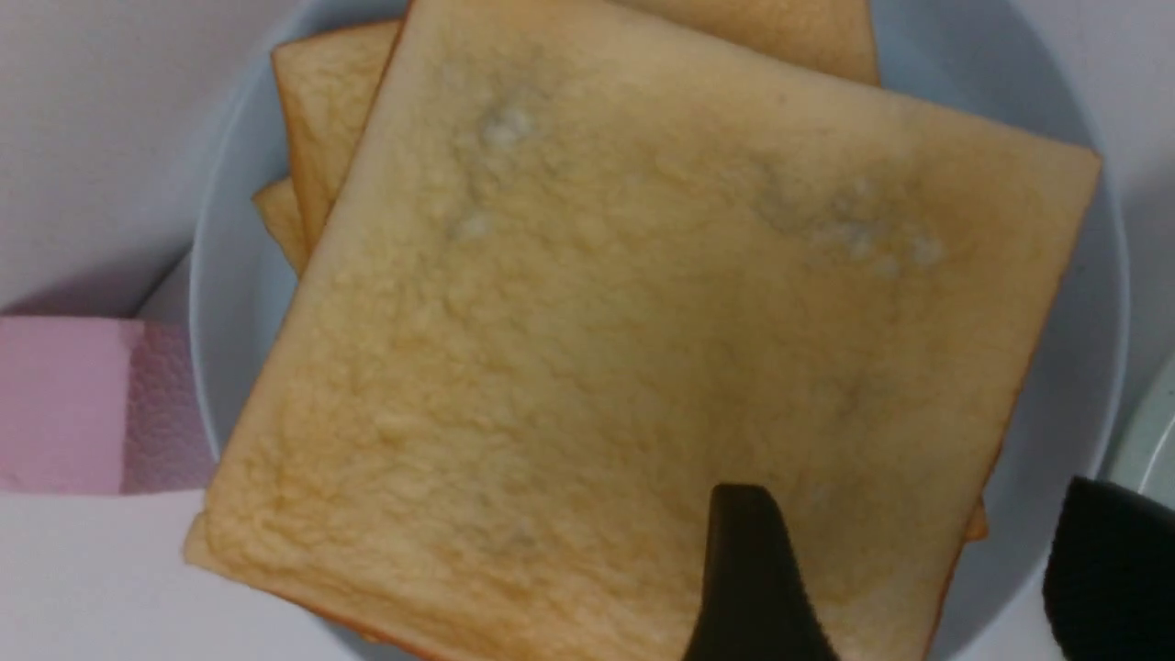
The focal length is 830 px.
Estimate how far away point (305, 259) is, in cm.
18.7
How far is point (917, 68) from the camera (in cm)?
18.7
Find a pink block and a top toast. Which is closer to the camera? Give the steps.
Pink block: at (64, 405), depth: about 17.5 cm
Top toast: at (625, 302), depth: about 14.0 cm
Compare the depths: 14.0 < 17.5
Closer: top toast
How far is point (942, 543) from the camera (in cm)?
12.9
